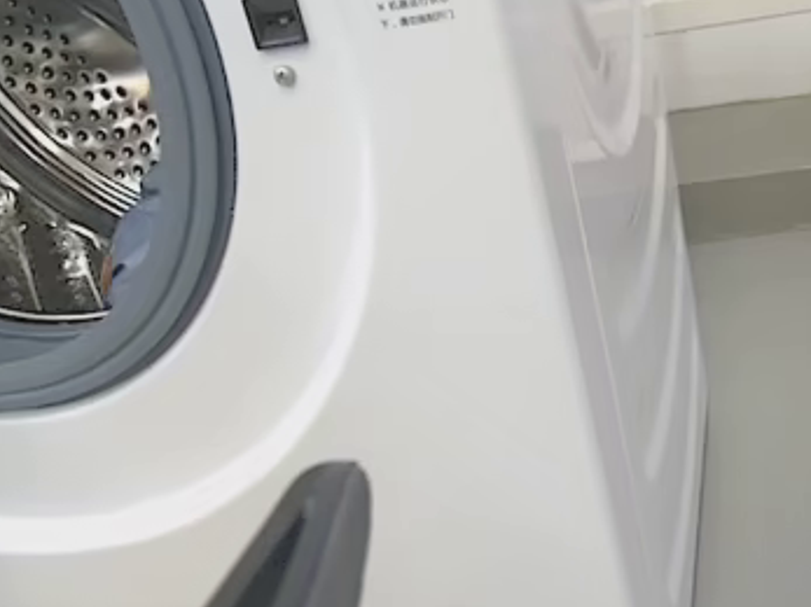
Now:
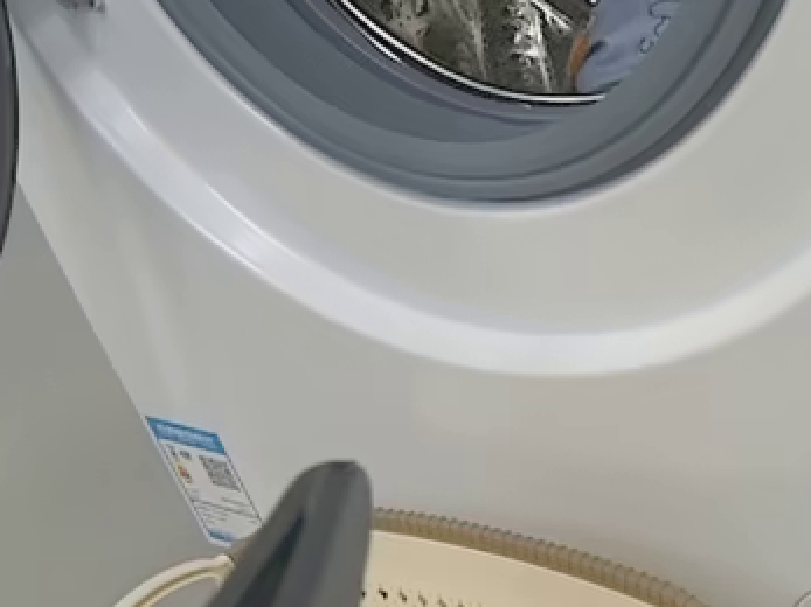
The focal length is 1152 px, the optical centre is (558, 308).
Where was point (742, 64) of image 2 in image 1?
[210, 273]
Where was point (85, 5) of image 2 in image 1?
out of view
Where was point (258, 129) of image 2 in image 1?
out of view
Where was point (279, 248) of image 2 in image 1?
out of view
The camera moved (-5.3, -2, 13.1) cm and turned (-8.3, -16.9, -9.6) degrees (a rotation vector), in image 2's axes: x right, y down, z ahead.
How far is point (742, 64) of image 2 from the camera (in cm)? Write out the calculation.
Match in image 1: (210, 273)
Lens distortion: small
Corrected for the turn = (210, 273) rotated by (8.3, 16.9, 9.6) degrees = (580, 80)
Parallax in x = 580 − 742 = -162 px
Pixels from centre = 580 − 558 = 22 px
Depth = (focal length × move right − pixels from centre × move ahead) ÷ parallax = (1152 × (-5.3) − 22 × 13.1) ÷ (-162) = (-6105.6 − 288.2) ÷ (-162) = -6393.8 ÷ (-162) = 39.5 cm
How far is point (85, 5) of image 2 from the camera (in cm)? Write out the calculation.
Match in image 1: out of view, so can't triangulate
Depth ≈ 52.5 cm
